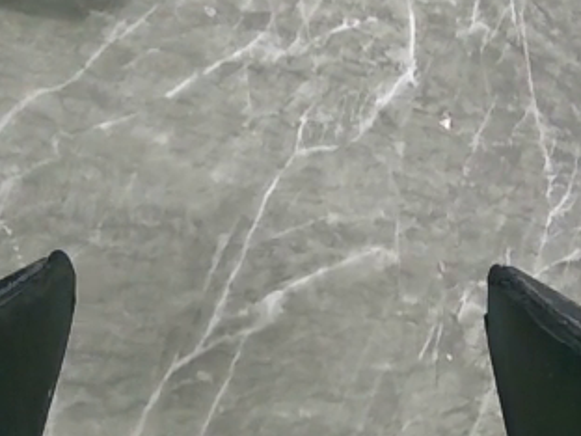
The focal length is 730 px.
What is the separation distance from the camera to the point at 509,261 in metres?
0.489

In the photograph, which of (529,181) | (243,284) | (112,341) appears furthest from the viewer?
(529,181)

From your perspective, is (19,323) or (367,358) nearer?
(19,323)

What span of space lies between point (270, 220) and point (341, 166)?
0.206 feet

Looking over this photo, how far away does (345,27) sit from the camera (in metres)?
0.483

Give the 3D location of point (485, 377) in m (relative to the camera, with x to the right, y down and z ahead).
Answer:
(0.121, 0.099, 0.455)

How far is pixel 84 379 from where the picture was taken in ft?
1.157

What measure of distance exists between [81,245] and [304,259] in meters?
0.126

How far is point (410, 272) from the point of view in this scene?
452mm

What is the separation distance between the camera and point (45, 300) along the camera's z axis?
137 mm

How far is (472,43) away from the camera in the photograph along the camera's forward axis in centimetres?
53.2

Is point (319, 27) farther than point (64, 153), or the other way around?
point (319, 27)

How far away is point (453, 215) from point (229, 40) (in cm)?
18.3

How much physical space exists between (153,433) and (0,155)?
6.15 inches

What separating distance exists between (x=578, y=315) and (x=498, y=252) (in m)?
0.386

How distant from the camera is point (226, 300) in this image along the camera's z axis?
15.54 inches

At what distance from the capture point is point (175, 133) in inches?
16.05

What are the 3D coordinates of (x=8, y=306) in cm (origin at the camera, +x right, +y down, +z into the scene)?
(-4.6, 1.4, 12.0)

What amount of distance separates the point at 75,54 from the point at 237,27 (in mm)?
102

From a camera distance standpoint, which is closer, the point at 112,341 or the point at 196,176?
the point at 112,341

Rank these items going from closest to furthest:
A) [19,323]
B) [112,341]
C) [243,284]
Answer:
[19,323] → [112,341] → [243,284]

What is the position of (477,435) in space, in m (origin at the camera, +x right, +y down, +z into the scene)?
(0.113, 0.131, 0.441)

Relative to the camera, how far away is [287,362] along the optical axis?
1.313ft
